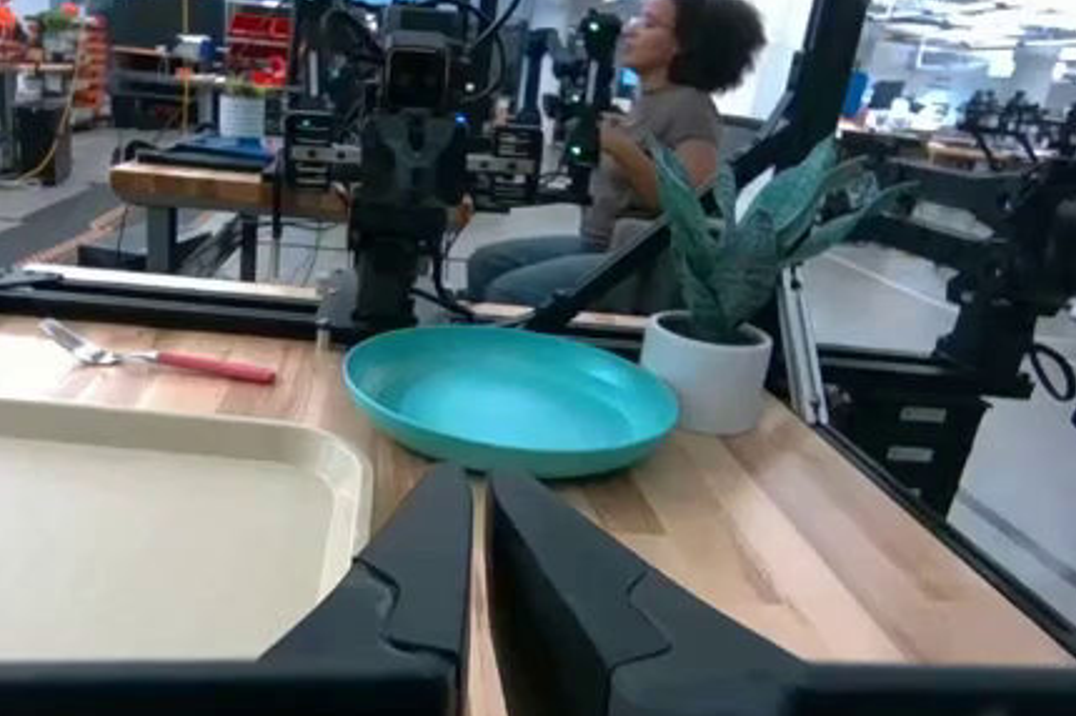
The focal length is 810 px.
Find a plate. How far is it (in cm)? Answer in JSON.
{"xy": [496, 396], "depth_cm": 66.3}
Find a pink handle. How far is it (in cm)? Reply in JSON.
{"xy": [211, 366], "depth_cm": 65.9}
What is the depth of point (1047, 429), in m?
3.129
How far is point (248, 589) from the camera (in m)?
0.397
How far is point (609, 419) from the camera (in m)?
0.633
